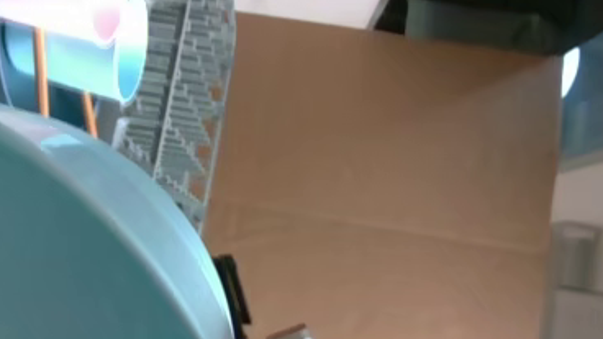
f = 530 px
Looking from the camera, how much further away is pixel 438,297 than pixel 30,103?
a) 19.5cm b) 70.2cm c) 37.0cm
b
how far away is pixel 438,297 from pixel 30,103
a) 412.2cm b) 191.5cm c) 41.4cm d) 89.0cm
d
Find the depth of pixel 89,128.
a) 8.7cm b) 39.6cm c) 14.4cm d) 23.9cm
b
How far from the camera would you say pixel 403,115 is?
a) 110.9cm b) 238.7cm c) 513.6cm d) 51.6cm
a
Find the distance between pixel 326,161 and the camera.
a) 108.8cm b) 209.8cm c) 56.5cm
a
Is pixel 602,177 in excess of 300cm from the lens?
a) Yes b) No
b
